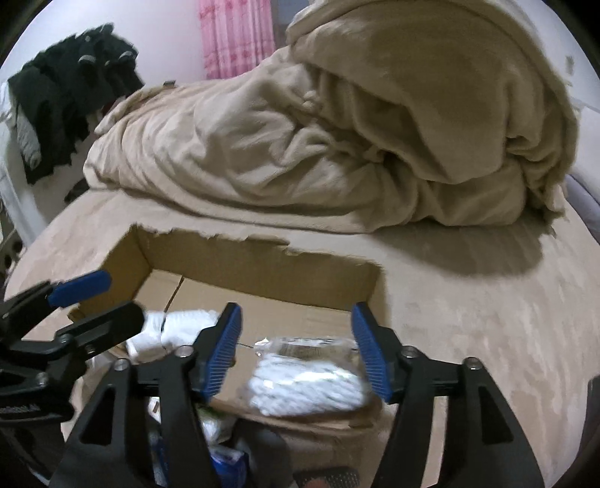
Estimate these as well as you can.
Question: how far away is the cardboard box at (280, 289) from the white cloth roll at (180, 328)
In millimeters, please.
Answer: 97

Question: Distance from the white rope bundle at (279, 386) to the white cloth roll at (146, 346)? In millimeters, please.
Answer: 117

